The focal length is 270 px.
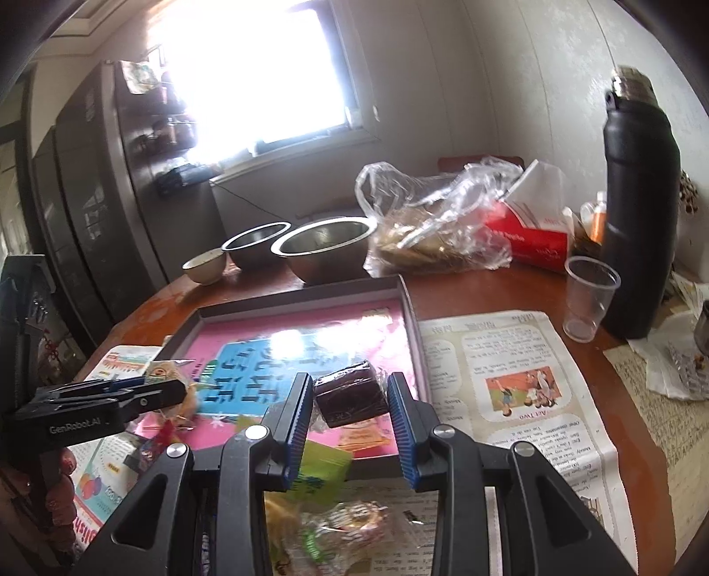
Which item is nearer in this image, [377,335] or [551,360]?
[551,360]

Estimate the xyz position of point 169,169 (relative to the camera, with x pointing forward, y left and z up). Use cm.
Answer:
(81.5, 74.4, 57.1)

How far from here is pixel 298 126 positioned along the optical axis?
1.17m

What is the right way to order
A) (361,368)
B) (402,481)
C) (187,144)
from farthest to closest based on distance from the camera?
(187,144)
(402,481)
(361,368)

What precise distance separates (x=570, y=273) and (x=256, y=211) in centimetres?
142.2

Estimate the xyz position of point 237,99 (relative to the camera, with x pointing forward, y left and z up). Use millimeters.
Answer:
(1046, 616, 1138)

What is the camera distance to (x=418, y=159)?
115.8 centimetres

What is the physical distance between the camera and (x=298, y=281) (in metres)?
0.47

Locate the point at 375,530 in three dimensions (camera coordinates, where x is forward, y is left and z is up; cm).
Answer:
(10.9, -1.2, -11.6)

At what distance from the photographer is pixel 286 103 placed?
1091mm

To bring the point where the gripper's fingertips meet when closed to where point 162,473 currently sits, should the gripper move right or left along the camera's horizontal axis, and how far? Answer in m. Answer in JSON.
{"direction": "left", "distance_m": 0.053}

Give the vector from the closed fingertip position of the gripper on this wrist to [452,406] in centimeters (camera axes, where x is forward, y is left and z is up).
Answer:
(7.0, -8.0, -4.1)

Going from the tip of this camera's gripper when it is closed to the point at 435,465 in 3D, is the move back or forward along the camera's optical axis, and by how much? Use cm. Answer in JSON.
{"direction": "back", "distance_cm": 6.3}

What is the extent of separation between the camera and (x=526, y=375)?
199 millimetres

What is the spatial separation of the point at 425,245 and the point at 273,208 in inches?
45.75

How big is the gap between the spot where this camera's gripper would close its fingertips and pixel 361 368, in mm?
15

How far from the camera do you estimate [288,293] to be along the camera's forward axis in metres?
0.34

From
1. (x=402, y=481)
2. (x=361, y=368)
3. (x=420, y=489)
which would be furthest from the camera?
(x=402, y=481)

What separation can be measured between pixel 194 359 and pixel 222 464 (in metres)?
0.30

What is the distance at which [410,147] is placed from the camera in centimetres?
112.9

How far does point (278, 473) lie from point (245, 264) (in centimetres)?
55.3

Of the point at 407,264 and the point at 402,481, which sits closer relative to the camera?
the point at 402,481

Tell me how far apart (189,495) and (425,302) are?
31.9cm

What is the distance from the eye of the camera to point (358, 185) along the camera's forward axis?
33.7 centimetres

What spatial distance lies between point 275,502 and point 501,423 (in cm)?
16.8

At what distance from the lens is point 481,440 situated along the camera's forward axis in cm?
16.6

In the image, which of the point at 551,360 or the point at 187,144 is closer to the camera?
the point at 551,360
